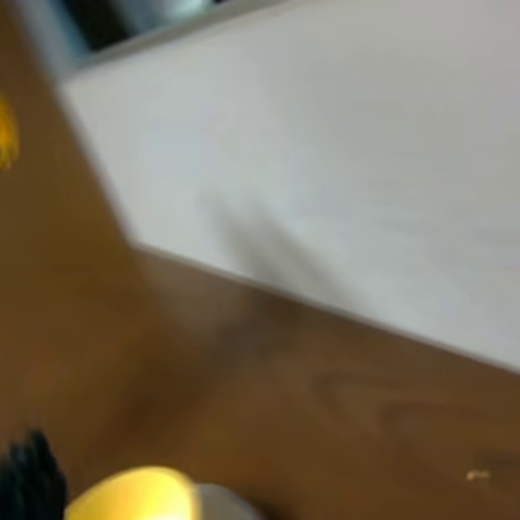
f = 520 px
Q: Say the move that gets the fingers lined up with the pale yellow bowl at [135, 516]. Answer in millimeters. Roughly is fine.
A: left by 129 mm; down by 262 mm
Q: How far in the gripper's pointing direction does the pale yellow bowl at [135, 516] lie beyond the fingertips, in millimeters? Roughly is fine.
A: roughly 216 mm
